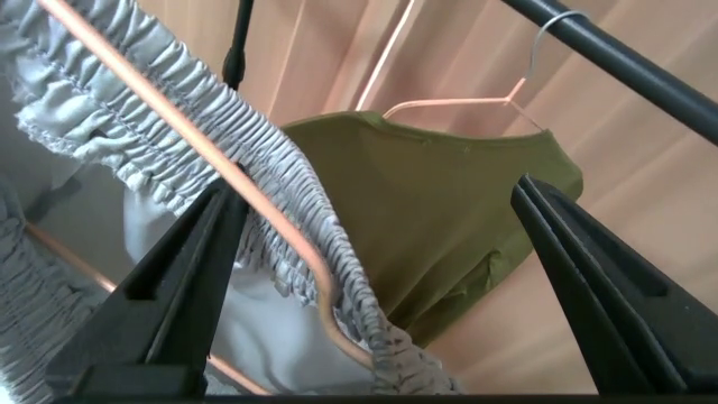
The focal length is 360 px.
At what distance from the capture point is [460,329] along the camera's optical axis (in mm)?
1038

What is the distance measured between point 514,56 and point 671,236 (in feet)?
1.325

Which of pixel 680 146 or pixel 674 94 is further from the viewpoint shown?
pixel 680 146

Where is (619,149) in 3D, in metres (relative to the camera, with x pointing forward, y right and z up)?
(0.588, 0.430, 0.086)

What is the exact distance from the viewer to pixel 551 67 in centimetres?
58.2

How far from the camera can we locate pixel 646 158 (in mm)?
574

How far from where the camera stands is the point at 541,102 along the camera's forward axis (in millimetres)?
618

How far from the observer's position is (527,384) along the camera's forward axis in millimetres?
1020

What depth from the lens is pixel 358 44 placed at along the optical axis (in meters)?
0.726

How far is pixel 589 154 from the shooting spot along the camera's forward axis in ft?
2.020

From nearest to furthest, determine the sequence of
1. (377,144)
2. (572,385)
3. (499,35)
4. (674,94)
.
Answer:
(674,94) < (377,144) < (499,35) < (572,385)

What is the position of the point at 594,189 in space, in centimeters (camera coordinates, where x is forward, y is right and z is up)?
(64.1, 42.1, 2.4)

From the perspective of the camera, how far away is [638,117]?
0.552 metres

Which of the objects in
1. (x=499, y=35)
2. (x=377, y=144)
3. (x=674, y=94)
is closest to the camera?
(x=674, y=94)

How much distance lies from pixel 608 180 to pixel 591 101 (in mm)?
142

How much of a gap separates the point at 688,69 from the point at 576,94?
13.5 centimetres

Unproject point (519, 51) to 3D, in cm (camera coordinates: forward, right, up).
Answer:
(59.0, 26.7, 24.8)

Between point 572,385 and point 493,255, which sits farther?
point 572,385

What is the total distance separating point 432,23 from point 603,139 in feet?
1.135

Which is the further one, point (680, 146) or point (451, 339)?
point (451, 339)

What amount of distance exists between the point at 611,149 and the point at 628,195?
90 mm

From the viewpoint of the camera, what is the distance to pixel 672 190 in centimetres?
57.6

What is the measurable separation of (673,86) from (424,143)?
0.234 metres
